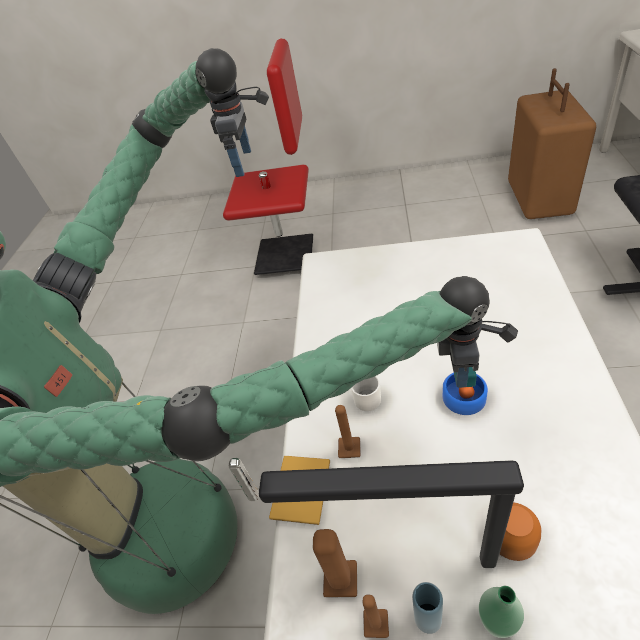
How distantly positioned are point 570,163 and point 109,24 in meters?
2.916

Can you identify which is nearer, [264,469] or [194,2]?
[264,469]

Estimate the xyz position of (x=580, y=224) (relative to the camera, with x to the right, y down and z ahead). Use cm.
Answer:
(154.7, -56.7, 285.5)

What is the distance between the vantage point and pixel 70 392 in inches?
44.88

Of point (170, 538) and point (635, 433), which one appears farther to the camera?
point (170, 538)

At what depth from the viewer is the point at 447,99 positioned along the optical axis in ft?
10.740

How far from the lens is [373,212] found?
3.303 m

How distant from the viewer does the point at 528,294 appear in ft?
4.815

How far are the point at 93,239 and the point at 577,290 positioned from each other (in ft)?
7.504

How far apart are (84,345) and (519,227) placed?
2.568 m

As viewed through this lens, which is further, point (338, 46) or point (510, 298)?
point (338, 46)

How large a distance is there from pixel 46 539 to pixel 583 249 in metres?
3.016

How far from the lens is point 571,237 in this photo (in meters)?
2.787

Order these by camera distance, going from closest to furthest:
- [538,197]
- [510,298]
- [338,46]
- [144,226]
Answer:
[510,298] < [538,197] < [338,46] < [144,226]

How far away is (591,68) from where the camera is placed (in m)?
3.102

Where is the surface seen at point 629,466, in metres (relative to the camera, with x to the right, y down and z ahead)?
(0.682, 0.323, 1.059)

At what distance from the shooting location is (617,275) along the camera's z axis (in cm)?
252.0

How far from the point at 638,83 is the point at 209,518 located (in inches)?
130.06

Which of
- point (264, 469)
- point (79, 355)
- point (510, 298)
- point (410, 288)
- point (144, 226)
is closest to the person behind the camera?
point (79, 355)

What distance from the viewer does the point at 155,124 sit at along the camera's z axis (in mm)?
1363

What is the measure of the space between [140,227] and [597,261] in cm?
310.3

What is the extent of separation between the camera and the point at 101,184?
1339 mm

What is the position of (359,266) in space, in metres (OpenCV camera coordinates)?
(0.139, -0.189, 1.695)
